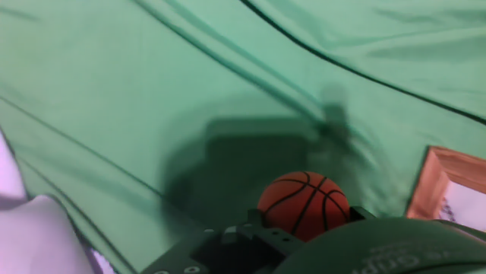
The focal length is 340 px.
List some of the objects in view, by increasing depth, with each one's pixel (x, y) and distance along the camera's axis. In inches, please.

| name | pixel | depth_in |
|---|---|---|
| light purple cloth | [37, 236] | 11.4 |
| brown wooden frame | [442, 165] | 14.1 |

